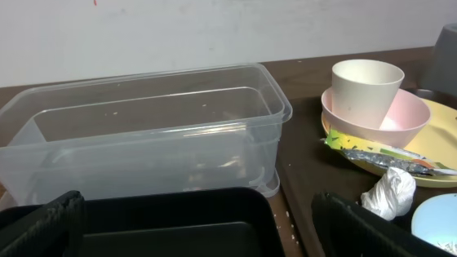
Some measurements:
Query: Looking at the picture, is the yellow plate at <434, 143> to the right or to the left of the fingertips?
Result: right
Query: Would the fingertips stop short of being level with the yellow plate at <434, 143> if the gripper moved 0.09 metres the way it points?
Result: yes
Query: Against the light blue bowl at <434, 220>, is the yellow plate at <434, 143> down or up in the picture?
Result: up
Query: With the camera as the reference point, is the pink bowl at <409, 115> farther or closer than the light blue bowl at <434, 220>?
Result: farther
